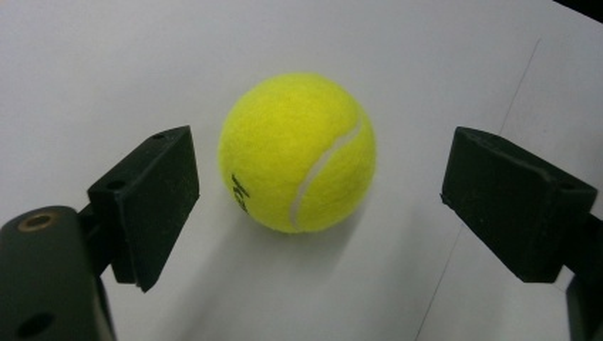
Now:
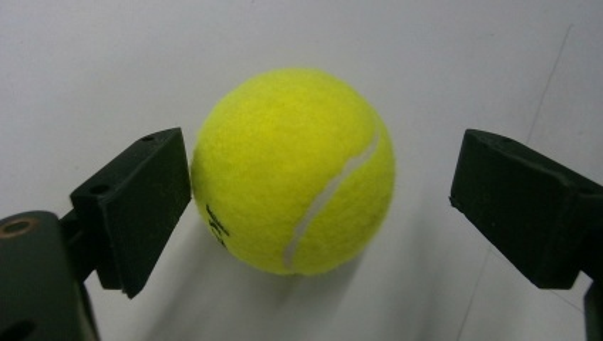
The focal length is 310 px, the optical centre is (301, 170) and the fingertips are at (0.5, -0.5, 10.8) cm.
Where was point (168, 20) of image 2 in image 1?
[191, 37]
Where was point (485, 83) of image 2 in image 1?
[463, 88]
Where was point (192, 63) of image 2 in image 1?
[212, 72]
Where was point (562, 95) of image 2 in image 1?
[530, 99]
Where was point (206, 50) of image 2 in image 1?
[224, 61]
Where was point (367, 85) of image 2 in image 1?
[360, 92]
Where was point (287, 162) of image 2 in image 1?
[292, 139]
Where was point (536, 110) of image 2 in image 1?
[507, 111]
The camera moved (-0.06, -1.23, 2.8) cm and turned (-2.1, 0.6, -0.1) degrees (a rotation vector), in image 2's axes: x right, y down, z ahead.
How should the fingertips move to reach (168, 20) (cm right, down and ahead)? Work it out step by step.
Match in image 1: (191, 37)
Lens distortion: small
Corrected for the turn = (191, 37) rotated by (2.1, -0.6, 0.1) degrees = (186, 23)
Shift in x = 186 - 168 = 18 px
Pixels from centre = 186 - 301 = -115 px
Depth = (focal length · move right - pixels from centre · move ahead) / shift = (310 · (-0.06) - (-115) · 2.8) / 18 = (-18.6 - (-322)) / 18 = 303.4 / 18 = 16.9 cm
Right of the camera = (x - centre x) · depth / focal length = (168 - 301) · 16.9 / 310 = -7.3 cm
Down from the camera = (y - centre y) · depth / focal length = (20 - 170) · 16.9 / 310 = -8.2 cm
From the fingertips = (right, down, depth) - fingertips = (-7.3, -8.2, 16.9) - (0.5, -0.5, 10.8) = (-7.8, -7.7, 6.1) cm
If I closed now, would that point be between the fingertips? no
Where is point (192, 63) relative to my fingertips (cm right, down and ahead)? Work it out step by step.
Match in image 1: (212, 72)
Lens distortion: small
Corrected for the turn = (212, 72) rotated by (2.1, -0.6, 0.1) degrees = (208, 59)
Shift in x = 208 - 192 = 16 px
Pixels from centre = 208 - 301 = -93 px
Depth = (focal length · move right - pixels from centre · move ahead) / shift = (310 · (-0.06) - (-93) · 2.8) / 16 = (-18.6 - (-260.4)) / 16 = 241.8 / 16 = 15.1 cm
Right of the camera = (x - centre x) · depth / focal length = (192 - 301) · 15.1 / 310 = -5.3 cm
Down from the camera = (y - centre y) · depth / focal length = (63 - 170) · 15.1 / 310 = -5.2 cm
From the fingertips = (right, down, depth) - fingertips = (-5.3, -5.2, 15.1) - (0.5, -0.5, 10.8) = (-5.8, -4.7, 4.3) cm
If I closed now, would that point be between the fingertips? no
